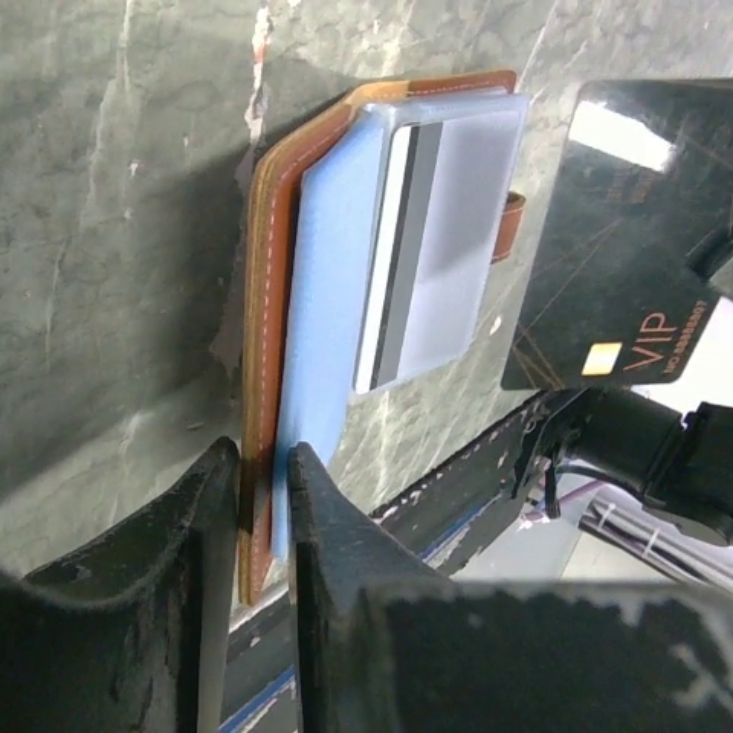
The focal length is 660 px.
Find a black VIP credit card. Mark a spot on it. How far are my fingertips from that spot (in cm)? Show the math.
Where the fingertips would meet: pixel (262, 448), depth ≈ 14.9 cm
Black VIP credit card: pixel (680, 145), depth ≈ 15.0 cm
Ahead = object depth - fingertip depth = 15.0 - 14.9 = 0.1 cm
Right of the fingertips ≈ 9.6 cm
Down from the fingertips ≈ -6.9 cm
Total distance = sqrt(ahead^2 + right^2 + down^2) = sqrt(0.1^2 + 9.6^2 + (-6.9)^2) = 11.8 cm
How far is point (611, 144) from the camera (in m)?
0.15
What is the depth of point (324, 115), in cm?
15.0
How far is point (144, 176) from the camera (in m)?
0.13
